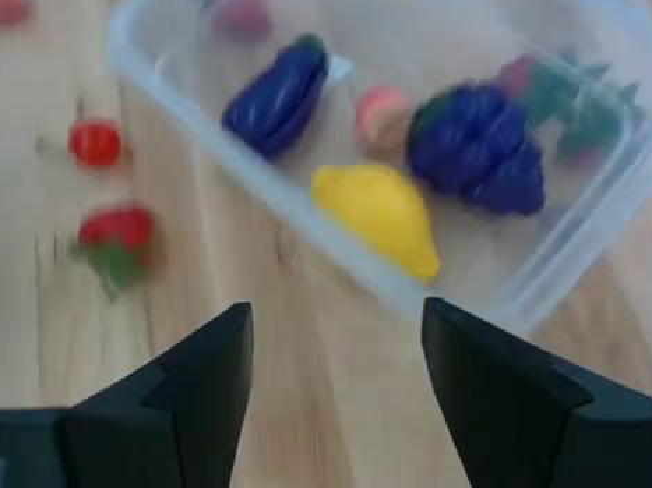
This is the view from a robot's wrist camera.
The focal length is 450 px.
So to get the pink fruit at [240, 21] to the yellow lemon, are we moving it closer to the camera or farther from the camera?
closer
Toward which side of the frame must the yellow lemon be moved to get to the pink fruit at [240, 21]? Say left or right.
left
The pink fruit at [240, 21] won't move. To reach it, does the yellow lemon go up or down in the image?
up
